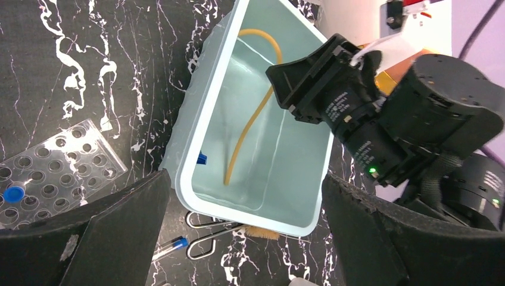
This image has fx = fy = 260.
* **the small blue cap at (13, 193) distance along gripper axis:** 2.5 cm
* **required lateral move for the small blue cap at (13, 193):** left
